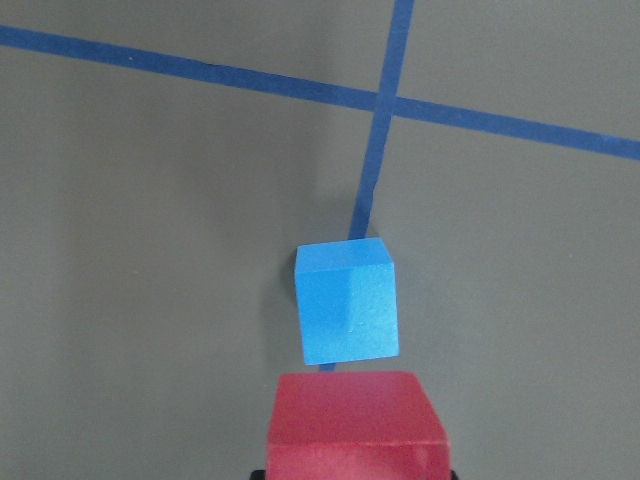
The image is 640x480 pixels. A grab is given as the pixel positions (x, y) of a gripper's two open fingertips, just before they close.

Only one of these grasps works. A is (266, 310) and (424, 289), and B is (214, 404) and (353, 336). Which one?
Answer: A

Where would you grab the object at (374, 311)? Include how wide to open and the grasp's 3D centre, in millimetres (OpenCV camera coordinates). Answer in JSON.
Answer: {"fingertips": [[279, 298], [409, 286]], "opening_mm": 67, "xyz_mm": [13, 26, 241]}

